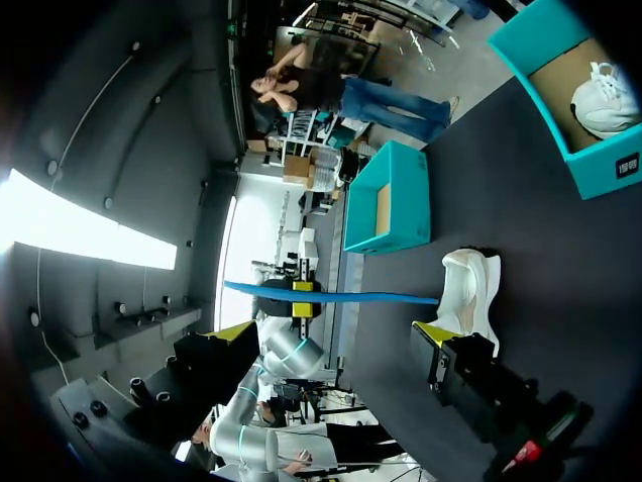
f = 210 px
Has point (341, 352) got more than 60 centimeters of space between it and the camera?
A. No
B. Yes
B
